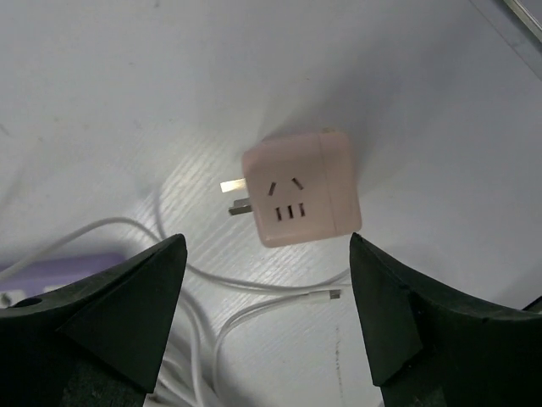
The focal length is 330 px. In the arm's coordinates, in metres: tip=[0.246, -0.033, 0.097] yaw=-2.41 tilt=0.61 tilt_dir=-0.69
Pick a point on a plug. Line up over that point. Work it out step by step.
Plug: pixel (298, 181)
Going straight down, the gripper lands at: (274, 219)
Offset right in the picture ≈ 0.012 m
Offset up in the picture ≈ 0.021 m
Picture right, in the arm's axes = (cos(yaw), sin(yaw)) = (cos(-2.41), sin(-2.41)) = (-0.744, -0.668)
Picture up, in the arm's axes = (-sin(yaw), cos(yaw)) = (0.668, -0.744)
Move = offset right * picture right + offset up * picture up = 0.012 * (-0.744, -0.668) + 0.021 * (0.668, -0.744) = (0.005, -0.024) m
New position = tip + move = (0.246, -0.033) + (0.005, -0.024) = (0.251, -0.057) m
Distance to move = sqrt(0.005^2 + (-0.024)^2) = 0.025 m
Lined up before the move (within 0.02 m)? 0.025 >= 0.02, so no
